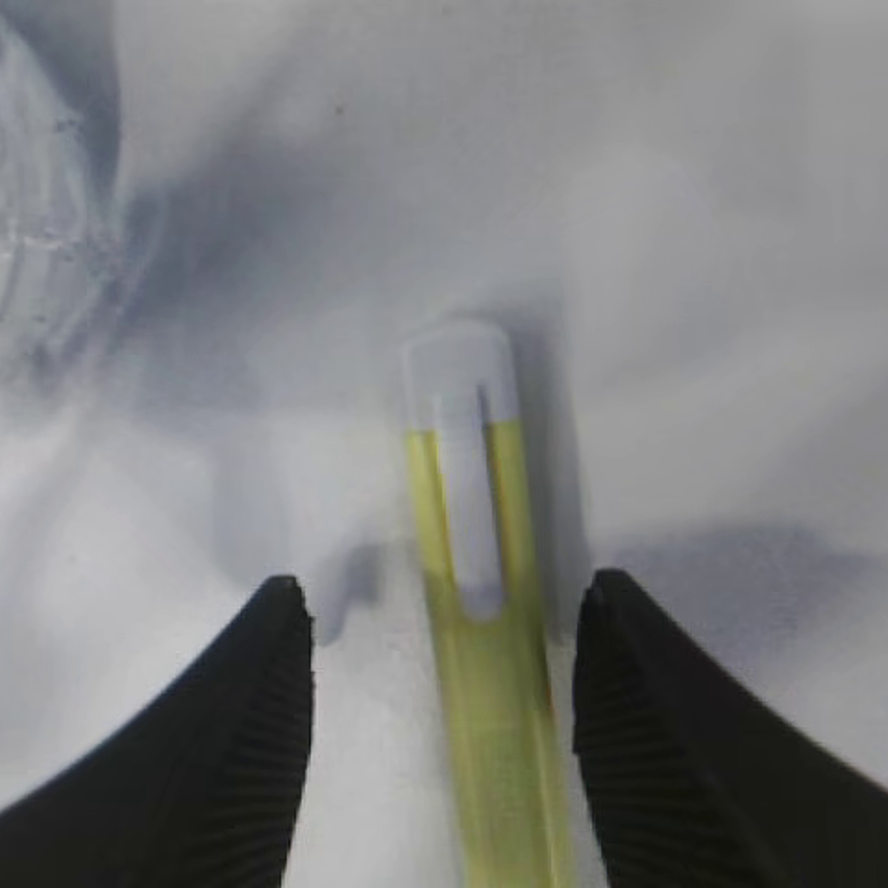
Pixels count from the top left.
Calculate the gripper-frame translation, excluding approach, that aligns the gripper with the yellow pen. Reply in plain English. To line the gripper up with the yellow pen, it should move 0.6 cm to the right and 0.2 cm down.
